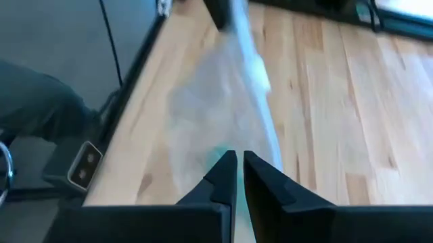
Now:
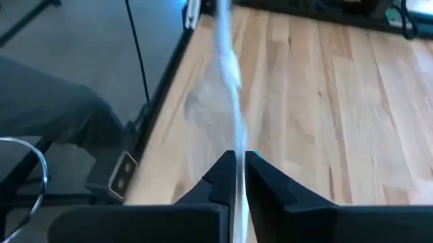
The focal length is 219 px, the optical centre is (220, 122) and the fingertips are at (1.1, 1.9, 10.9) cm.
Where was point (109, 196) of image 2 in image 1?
[69, 187]
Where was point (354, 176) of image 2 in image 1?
[320, 164]
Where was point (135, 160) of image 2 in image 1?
[100, 150]
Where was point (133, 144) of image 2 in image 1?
[98, 133]
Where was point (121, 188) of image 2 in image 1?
[83, 179]
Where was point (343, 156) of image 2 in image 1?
[310, 146]
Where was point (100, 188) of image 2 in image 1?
[57, 179]
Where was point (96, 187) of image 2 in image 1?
[53, 178]
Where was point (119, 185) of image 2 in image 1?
[81, 176]
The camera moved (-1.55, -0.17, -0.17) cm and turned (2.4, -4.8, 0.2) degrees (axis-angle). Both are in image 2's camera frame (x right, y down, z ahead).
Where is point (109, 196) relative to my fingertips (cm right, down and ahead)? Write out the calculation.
In image 1: (69, 187)
Lens distortion: small, but the shift is too small to rely on once the turn is undone
Depth by eye ≈ 22.0 cm
Right of the camera = (x − centre x) × depth / focal length = (109 − 220) × 22.0 / 219 = -11.2 cm
Down from the camera = (y − centre y) × depth / focal length = (196 − 122) × 22.0 / 219 = 7.4 cm
From the fingertips = (right, down, depth) − fingertips = (-11.2, 7.4, 22.0) − (1.1, 1.9, 10.9) = (-12.3, 5.5, 11.1) cm
If I closed now, would that point be between the fingertips? no
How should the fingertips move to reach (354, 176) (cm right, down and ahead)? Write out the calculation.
In image 1: (320, 164)
Lens distortion: small, but the shift is too small to rely on once the turn is undone
Depth by eye ≈ 29.4 cm
Right of the camera ≈ 18.2 cm
Down from the camera ≈ 7.4 cm
From the fingertips = (right, down, depth) − fingertips = (18.2, 7.4, 29.4) − (1.1, 1.9, 10.9) = (17.1, 5.5, 18.5) cm
If I closed now, would that point be between the fingertips? no
